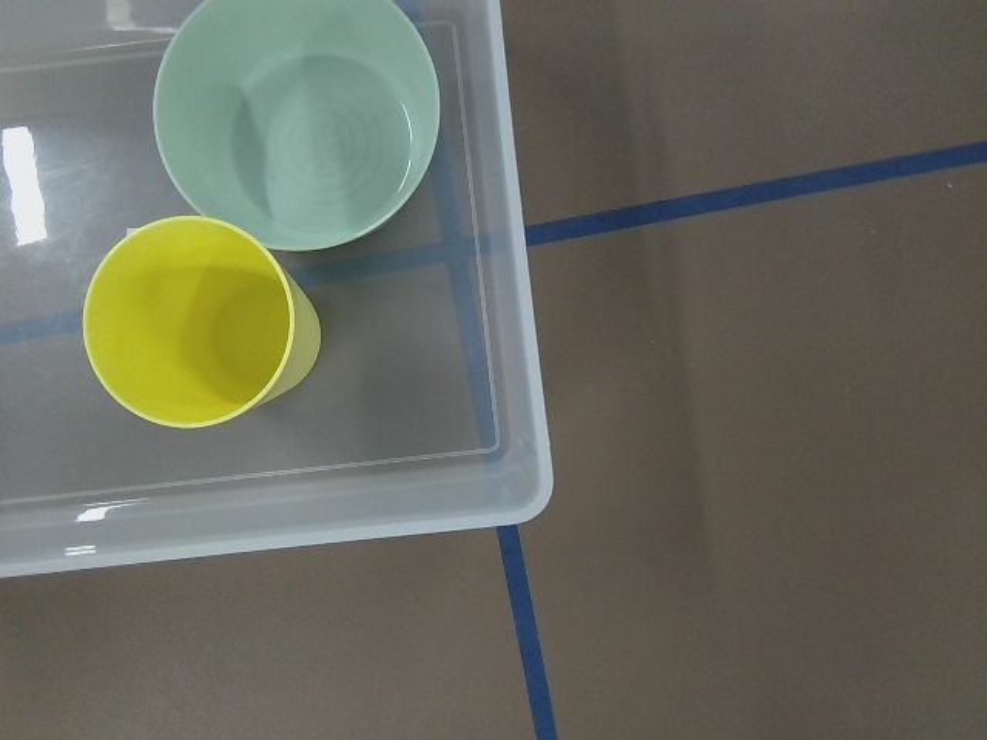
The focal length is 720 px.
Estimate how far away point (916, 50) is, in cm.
34.5
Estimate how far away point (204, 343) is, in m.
0.328
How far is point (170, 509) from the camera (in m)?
0.336
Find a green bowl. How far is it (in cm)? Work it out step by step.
Pixel: (296, 107)
Endpoints: (154, 125), (437, 125)
Size in pixels = 437 − 154 = 283 px
Physical size ≈ 12.3 cm
Distance from the camera = focal length × physical size ÷ size in pixels = 720 × 12.3 ÷ 283 = 31.3 cm
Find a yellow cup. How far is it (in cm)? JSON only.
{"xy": [201, 330], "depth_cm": 32.7}
